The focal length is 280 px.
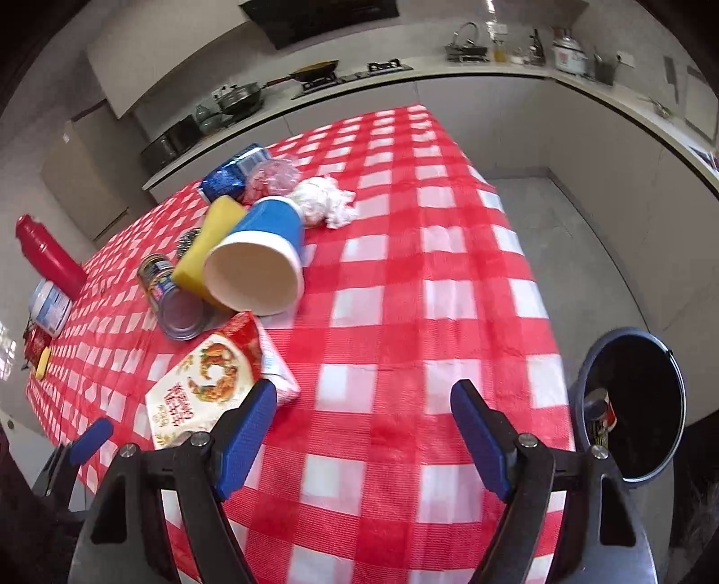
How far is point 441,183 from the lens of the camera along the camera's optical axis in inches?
9.53

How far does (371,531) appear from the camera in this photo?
0.339 ft

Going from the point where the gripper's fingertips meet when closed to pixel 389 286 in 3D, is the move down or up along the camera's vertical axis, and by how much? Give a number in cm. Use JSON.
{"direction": "up", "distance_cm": 5.2}

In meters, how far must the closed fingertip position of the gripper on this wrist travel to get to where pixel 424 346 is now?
0.046

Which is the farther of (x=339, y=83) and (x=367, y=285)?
(x=339, y=83)

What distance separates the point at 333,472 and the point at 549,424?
0.381 feet

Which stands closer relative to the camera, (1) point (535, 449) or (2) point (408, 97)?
(1) point (535, 449)

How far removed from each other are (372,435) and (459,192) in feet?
0.705

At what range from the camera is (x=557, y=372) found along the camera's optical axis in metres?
0.122

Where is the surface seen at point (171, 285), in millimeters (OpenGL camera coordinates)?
(-157, 20, -188)

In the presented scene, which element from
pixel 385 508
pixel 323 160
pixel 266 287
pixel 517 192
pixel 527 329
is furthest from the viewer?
pixel 517 192

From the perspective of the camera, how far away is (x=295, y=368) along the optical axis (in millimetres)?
171

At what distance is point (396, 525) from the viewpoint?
4.04 inches

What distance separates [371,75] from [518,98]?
34.69 inches

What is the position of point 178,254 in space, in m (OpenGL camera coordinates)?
(-0.176, 0.053, -0.221)

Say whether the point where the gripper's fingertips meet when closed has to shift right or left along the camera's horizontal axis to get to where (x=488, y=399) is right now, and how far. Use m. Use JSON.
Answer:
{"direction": "right", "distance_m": 0.065}

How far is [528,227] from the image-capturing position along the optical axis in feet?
4.264

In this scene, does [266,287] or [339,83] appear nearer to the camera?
[266,287]

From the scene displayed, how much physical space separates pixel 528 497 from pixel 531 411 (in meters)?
0.082

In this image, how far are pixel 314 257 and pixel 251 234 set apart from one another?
7.2 cm

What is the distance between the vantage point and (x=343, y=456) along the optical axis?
0.131 meters

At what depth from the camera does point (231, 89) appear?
4.680 feet

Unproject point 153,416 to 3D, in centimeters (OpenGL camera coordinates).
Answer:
(-14.0, -7.2, -13.7)

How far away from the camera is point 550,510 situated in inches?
3.26

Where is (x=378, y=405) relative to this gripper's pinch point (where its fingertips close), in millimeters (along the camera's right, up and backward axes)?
(8, -15, -14)

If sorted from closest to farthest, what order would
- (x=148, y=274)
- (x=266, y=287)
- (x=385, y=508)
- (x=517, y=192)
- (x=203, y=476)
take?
(x=203, y=476) → (x=385, y=508) → (x=266, y=287) → (x=148, y=274) → (x=517, y=192)

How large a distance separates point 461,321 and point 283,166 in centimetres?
24.2
